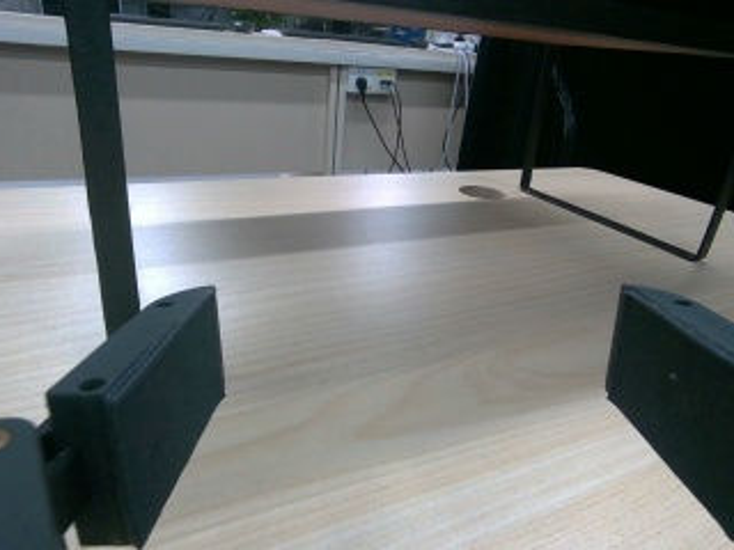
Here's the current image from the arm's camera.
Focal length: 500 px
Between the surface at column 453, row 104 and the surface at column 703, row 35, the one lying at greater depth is the surface at column 453, row 104.
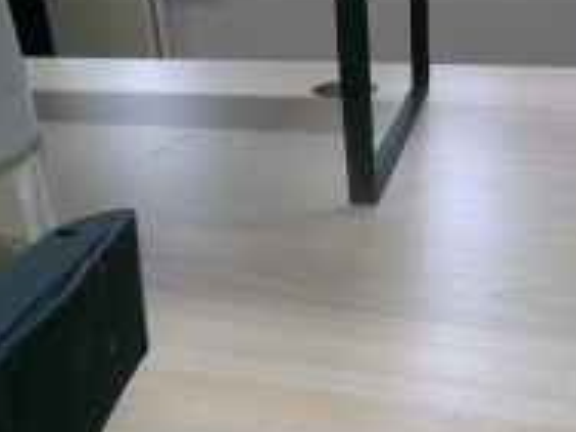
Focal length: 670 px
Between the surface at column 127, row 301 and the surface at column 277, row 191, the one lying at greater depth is the surface at column 277, row 191.
